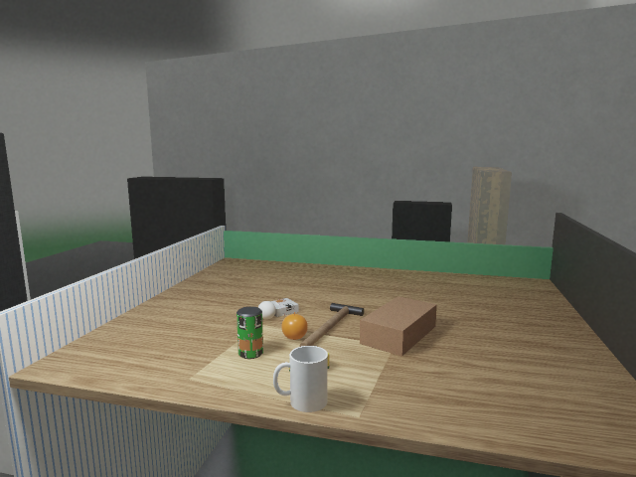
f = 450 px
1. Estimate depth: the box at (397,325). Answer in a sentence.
The estimated depth of the box at (397,325) from the camera is 119.1 cm.
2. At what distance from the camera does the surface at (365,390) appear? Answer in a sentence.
The surface at (365,390) is at a depth of 101.3 cm.
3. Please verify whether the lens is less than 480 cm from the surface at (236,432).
yes
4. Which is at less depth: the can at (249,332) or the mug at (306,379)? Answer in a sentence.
Weighing the can at (249,332) against the mug at (306,379) for camera distance, the nearer is the mug.
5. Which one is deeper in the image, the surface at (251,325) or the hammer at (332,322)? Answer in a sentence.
As for the hammer at (332,322) and the surface at (251,325), the farther away is the hammer at (332,322).
